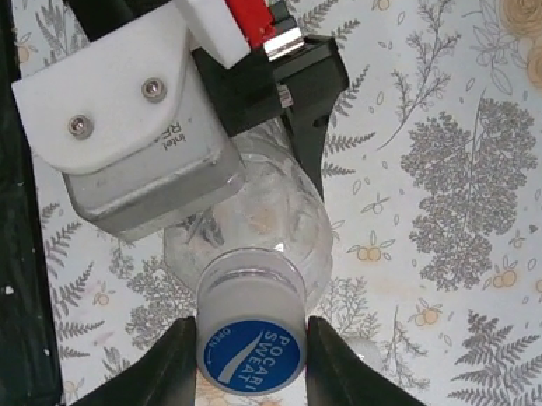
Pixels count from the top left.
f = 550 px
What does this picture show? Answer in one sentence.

A gripper with dark fingers is at a clear plastic bottle with a blue-and-white Pocari Sweat cap, above a pale surface printed with plants and flowers.

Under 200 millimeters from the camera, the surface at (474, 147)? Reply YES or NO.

NO.

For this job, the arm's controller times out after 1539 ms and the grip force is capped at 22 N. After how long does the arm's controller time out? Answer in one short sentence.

The controller times out after 1539 ms.

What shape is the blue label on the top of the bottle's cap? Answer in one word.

Round

